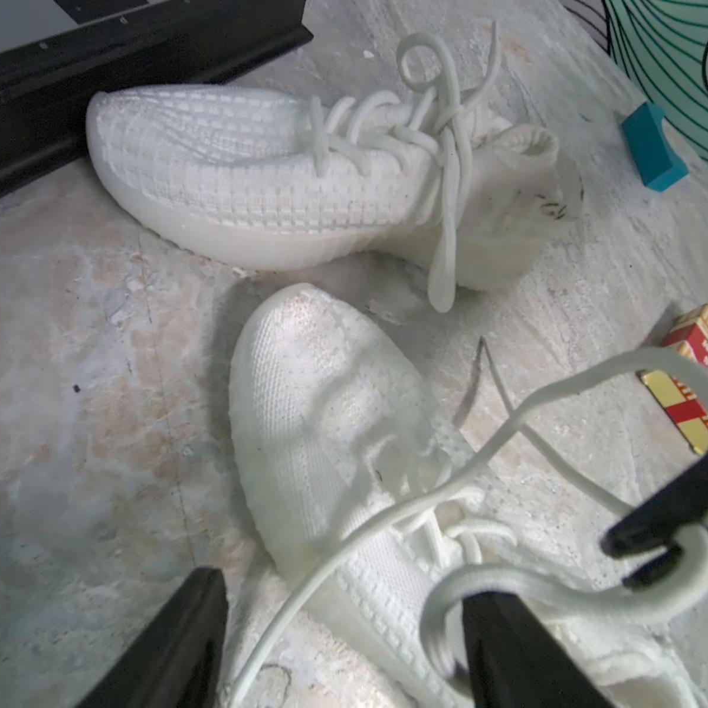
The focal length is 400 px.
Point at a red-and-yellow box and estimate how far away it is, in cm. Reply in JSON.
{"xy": [698, 337], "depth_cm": 29.0}
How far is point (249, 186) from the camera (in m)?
0.163
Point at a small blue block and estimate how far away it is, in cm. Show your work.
Location: (659, 163)
Edge pixels: (637, 109), (669, 186)
Span in pixels = √((669 − 637)² + (186 − 109)²) = 83 px
Physical span ≈ 8.0 cm
Depth = focal length × physical span / span in pixels = 400 × 8.0 / 83 = 38.6 cm
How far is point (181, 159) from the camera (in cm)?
15.9
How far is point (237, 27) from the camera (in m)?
0.207
